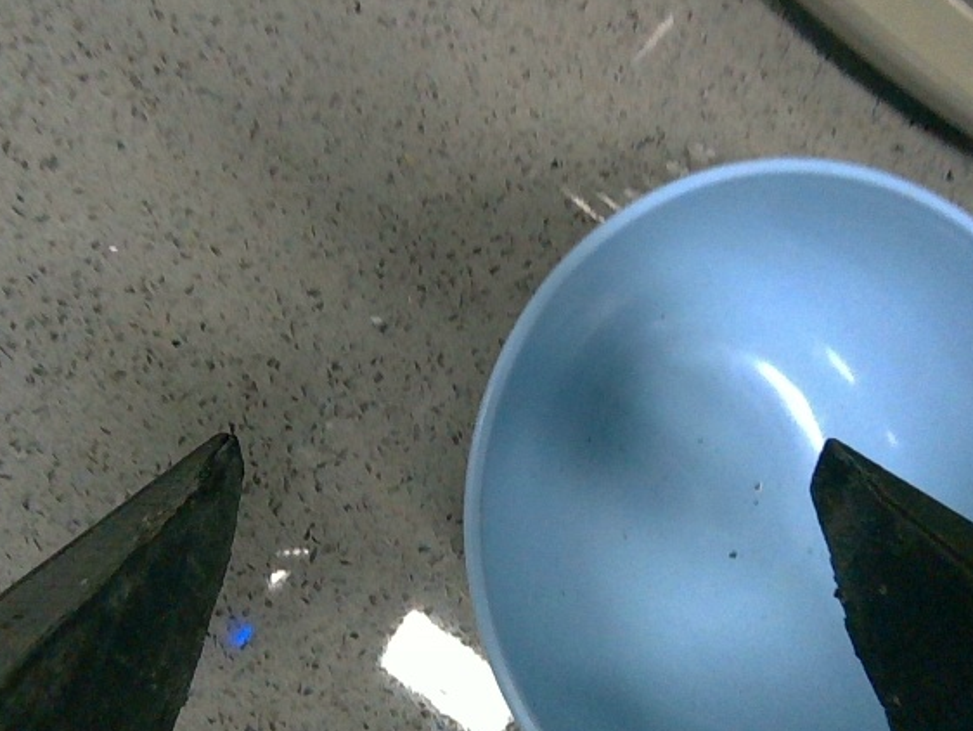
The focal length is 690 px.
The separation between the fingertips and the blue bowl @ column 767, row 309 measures 0.099m.
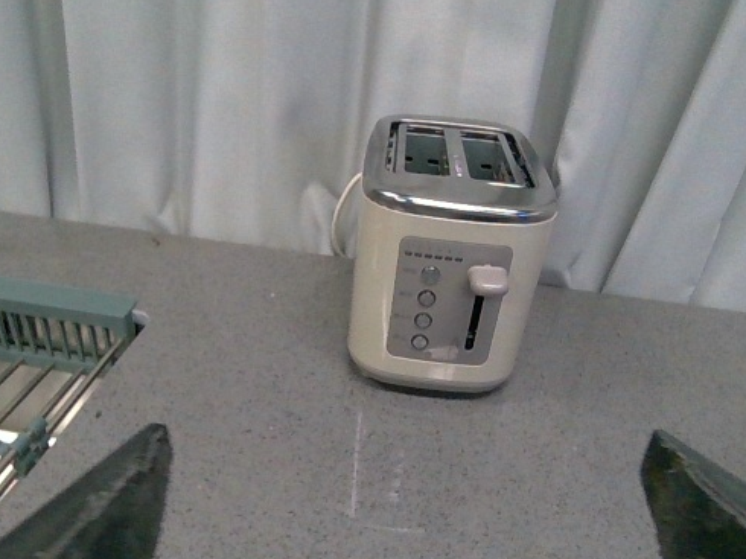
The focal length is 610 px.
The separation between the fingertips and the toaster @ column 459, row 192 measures 0.374m.
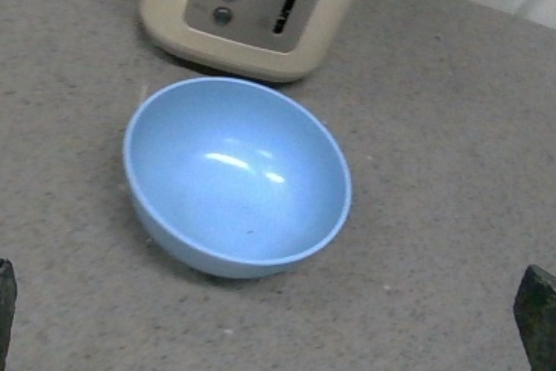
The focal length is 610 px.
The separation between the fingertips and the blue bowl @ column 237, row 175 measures 0.309m.
